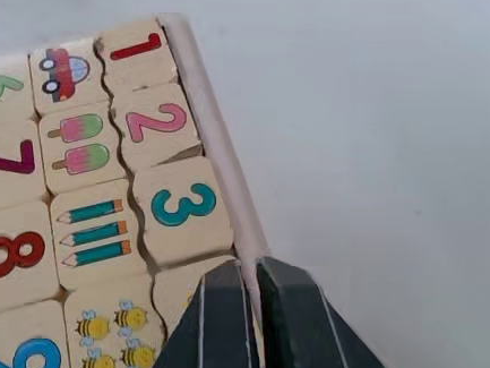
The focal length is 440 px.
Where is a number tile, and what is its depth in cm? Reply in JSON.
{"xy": [178, 196], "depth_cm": 14.5}
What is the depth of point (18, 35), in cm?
18.2
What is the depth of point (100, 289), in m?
0.133
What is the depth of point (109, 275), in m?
0.135
